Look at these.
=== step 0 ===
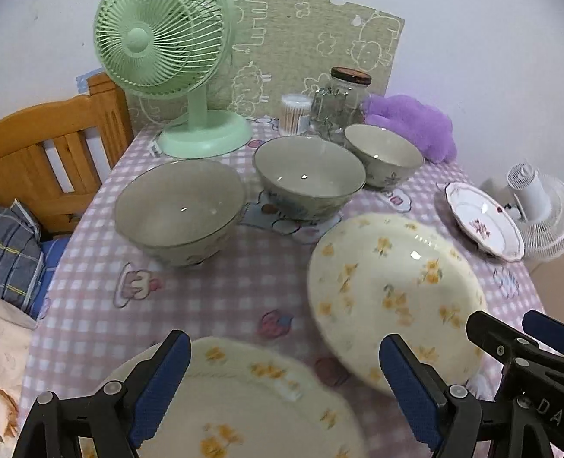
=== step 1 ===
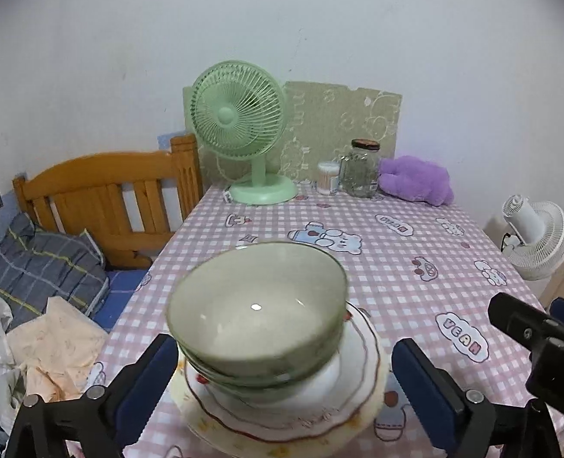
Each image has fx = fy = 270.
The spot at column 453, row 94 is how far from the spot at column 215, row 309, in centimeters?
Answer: Roughly 81.2 centimeters in a straight line.
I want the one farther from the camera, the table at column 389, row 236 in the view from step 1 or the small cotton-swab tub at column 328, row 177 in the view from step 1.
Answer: Farther: the small cotton-swab tub
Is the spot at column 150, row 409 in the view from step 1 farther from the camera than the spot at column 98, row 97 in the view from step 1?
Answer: no
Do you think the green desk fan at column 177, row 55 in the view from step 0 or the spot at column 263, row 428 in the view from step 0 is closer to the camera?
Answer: The spot at column 263, row 428 in the view from step 0, it seems.
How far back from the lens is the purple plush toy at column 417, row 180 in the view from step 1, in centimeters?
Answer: The depth is 62.5 centimeters.
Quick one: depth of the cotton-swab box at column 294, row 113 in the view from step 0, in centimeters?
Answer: Somewhere near 43.3 centimeters.
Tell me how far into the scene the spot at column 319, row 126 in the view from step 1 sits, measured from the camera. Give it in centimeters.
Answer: It's about 67.7 centimeters away.
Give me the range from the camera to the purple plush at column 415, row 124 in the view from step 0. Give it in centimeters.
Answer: 45.1 centimeters from the camera.
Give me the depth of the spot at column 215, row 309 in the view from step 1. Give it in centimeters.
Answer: It's 19.5 centimeters away.
